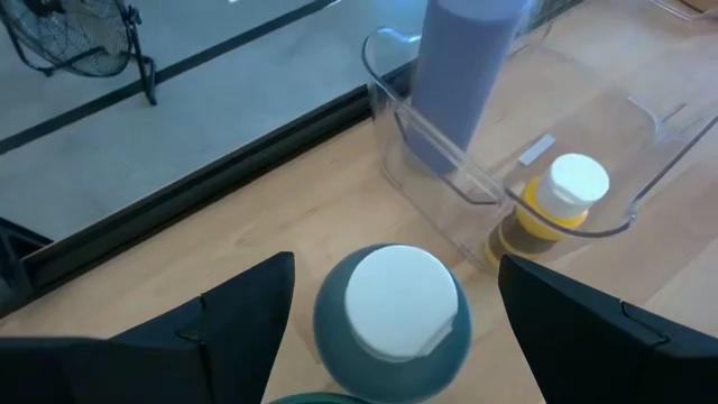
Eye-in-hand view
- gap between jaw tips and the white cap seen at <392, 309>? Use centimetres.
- Close to 2.4 cm.
